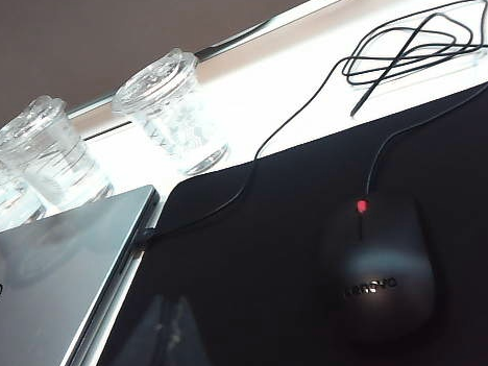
Lateral offset direction of the mouse @ (379, 265) relative to the TCP: left or right?
=> Right
How far ahead of the fingertips, along the gripper's axis, is the mouse @ (379, 265)?
=> Around 11.1 centimetres
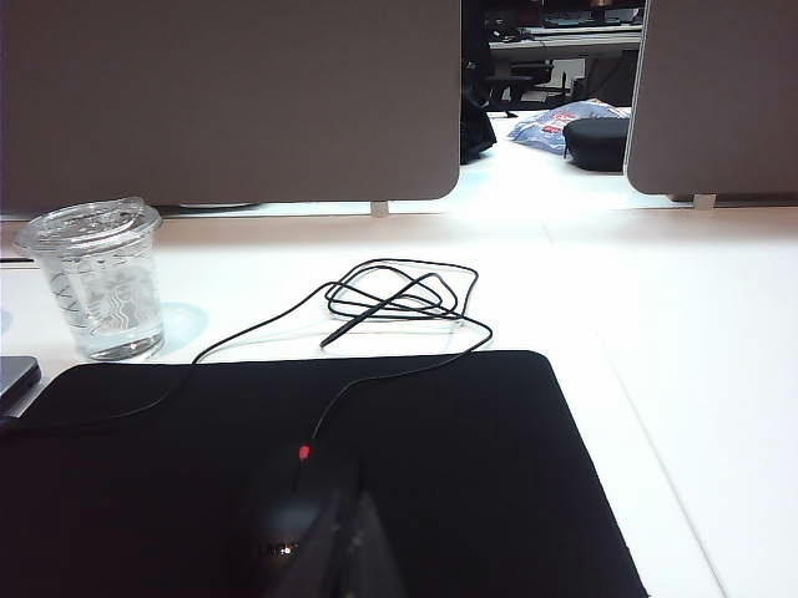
Lateral offset direction of the coffee cup relative to the TCP: left or right?
=> Left
How far ahead of the fingertips, along the gripper's axis, is the coffee cup?
=> Around 28.6 centimetres
